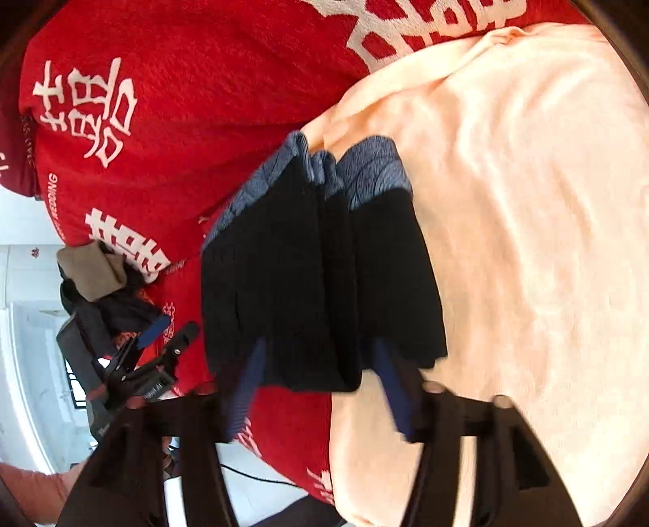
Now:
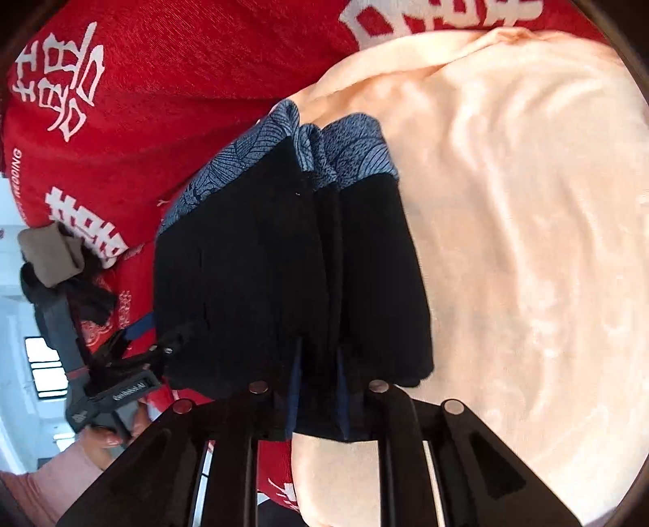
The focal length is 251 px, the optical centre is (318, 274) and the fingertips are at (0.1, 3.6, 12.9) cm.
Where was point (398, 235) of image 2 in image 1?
[409, 238]
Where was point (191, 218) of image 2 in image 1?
[228, 232]
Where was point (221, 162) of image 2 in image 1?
[253, 181]
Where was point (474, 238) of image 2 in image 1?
[481, 236]
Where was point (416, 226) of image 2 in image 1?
[430, 230]
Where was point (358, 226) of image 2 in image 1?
[374, 232]
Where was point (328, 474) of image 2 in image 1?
[363, 455]
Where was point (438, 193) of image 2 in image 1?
[448, 198]
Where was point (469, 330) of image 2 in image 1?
[480, 318]
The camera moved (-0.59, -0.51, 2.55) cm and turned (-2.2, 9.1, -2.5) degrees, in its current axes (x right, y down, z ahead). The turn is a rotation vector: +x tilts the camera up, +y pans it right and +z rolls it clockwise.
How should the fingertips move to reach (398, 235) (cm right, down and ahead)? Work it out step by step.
Same point in image 1: (409, 238)
Lens distortion: too large to triangulate
Depth ≈ 12.1 cm
Right of the camera ≈ 4.0 cm
Down from the camera ≈ -2.0 cm
Offset = (right, down, depth) - fingertips = (4.0, -2.0, 12.1) - (0.1, 3.6, 12.9) = (3.9, -5.6, -0.8) cm
Would closing now pinch that exact spot? no
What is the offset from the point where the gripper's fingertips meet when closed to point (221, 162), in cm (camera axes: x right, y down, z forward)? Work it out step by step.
Same point in image 1: (253, 181)
Lens distortion: too large to triangulate
Depth ≈ 16.5 cm
Right of the camera ≈ -7.3 cm
Down from the camera ≈ -8.4 cm
Offset = (right, down, depth) - fingertips = (-7.3, -8.4, 16.5) - (0.1, 3.6, 12.9) = (-7.4, -12.0, 3.6) cm
Would closing now pinch that exact spot? no
